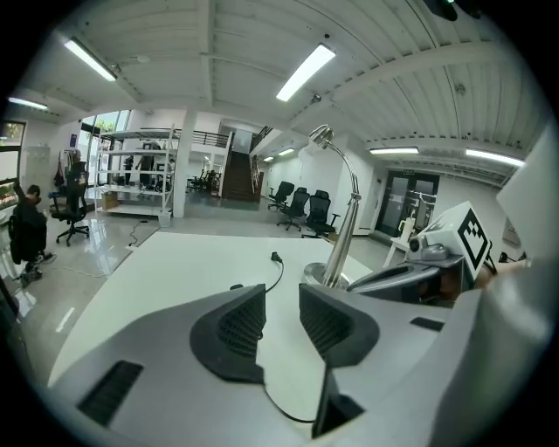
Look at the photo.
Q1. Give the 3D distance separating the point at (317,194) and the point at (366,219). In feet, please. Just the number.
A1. 7.8

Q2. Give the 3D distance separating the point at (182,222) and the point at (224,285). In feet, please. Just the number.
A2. 9.6

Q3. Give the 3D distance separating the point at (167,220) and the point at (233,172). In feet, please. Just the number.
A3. 13.1

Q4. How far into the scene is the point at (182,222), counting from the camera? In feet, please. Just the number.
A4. 8.1

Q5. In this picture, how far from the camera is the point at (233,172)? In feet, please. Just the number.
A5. 17.7

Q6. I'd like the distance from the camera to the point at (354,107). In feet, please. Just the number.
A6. 6.0

